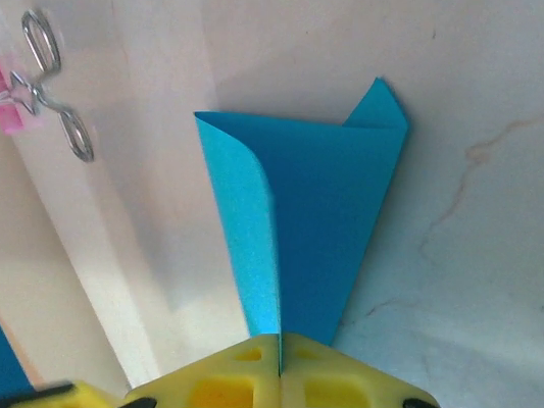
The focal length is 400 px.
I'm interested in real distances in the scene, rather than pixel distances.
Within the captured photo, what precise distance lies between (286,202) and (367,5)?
45 mm

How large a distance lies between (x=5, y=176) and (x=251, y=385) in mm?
722

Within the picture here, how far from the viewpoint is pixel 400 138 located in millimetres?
86

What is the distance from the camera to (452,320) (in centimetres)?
9.7

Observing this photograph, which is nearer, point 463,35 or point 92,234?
point 463,35

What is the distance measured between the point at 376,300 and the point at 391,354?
0.061 feet

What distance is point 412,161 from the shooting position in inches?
3.50

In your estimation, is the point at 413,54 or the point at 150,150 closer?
the point at 413,54

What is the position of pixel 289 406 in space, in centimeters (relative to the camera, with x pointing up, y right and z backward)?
(-3.1, 0.3, -6.1)

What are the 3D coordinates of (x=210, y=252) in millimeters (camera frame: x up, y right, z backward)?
(-24, -30, -195)

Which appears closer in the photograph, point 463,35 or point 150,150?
point 463,35

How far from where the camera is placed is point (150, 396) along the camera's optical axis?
0.210ft

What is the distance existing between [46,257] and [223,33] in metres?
0.665

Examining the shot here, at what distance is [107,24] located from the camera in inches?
7.43

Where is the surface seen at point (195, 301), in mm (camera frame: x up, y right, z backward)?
(-59, -46, -242)

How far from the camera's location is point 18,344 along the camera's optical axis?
2.070 feet

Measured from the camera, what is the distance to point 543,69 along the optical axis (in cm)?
6.4

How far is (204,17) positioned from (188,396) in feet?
0.363

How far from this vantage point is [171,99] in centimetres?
16.6

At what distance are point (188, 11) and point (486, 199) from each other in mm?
109

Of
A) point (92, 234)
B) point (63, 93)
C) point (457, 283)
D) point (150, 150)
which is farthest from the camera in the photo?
point (92, 234)

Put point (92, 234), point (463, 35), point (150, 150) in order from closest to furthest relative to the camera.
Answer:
point (463, 35)
point (150, 150)
point (92, 234)

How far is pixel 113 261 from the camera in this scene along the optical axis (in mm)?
389
